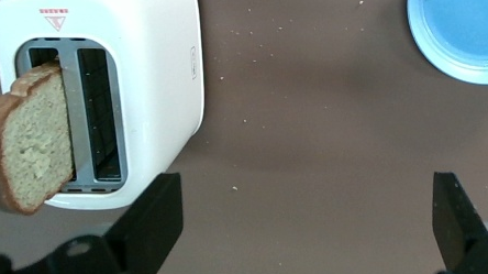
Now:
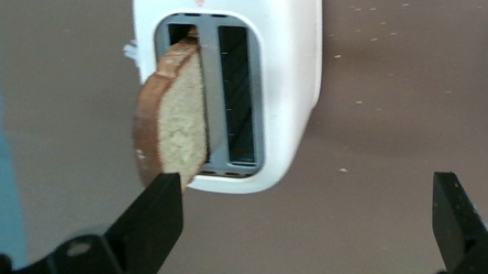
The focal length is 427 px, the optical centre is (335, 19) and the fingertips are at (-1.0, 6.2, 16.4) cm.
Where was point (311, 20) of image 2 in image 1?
[185, 43]
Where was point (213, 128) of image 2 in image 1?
[78, 146]
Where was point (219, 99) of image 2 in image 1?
[82, 118]
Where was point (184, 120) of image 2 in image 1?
[39, 138]
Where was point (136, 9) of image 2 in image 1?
out of view
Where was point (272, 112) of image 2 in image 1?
[131, 127]
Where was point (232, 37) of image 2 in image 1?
[95, 59]
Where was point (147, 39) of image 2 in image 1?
[8, 62]
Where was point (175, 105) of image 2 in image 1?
[26, 122]
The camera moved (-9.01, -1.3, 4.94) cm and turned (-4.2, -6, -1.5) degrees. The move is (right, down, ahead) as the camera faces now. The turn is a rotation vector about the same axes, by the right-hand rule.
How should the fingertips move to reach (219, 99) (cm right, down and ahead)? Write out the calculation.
In image 1: (82, 118)
Lens distortion: small
With the camera's turn undone = (82, 118) rotated by (4.2, 6, 1.5) degrees = (140, 76)
Parallax in x = 140 - 219 = -79 px
Pixels from centre = 140 - 335 = -195 px
Depth = (focal length * move right - pixels from centre * move ahead) / parallax = (427 * (-9.01) - (-195) * 4.94) / (-79) = (-3847.27 - (-963.3)) / (-79) = -2883.97 / (-79) = 36.5 cm
Right of the camera = (x - centre x) * depth / focal length = (219 - 335) * 36.5 / 427 = -9.9 cm
Down from the camera = (y - centre y) * depth / focal length = (99 - 19) * 36.5 / 427 = 6.8 cm
Offset = (right, down, depth) - fingertips = (-9.9, 6.8, 36.5) - (-1.0, 6.2, 16.4) = (-8.9, 0.6, 20.1) cm
Is that point where the fingertips would close? no
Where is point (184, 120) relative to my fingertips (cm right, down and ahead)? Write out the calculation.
In image 1: (39, 138)
Lens distortion: small
With the camera's turn undone = (39, 138) rotated by (4.2, 6, 1.5) degrees = (103, 92)
Parallax in x = 103 - 184 = -81 px
Pixels from centre = 103 - 335 = -232 px
Depth = (focal length * move right - pixels from centre * move ahead) / parallax = (427 * (-9.01) - (-232) * 4.94) / (-81) = (-3847.27 - (-1146.08)) / (-81) = -2701.19 / (-81) = 33.3 cm
Right of the camera = (x - centre x) * depth / focal length = (184 - 335) * 33.3 / 427 = -11.8 cm
Down from the camera = (y - centre y) * depth / focal length = (120 - 19) * 33.3 / 427 = 7.9 cm
Offset = (right, down, depth) - fingertips = (-11.8, 7.9, 33.3) - (-1.0, 6.2, 16.4) = (-10.8, 1.7, 16.9) cm
Is that point where the fingertips would close? no
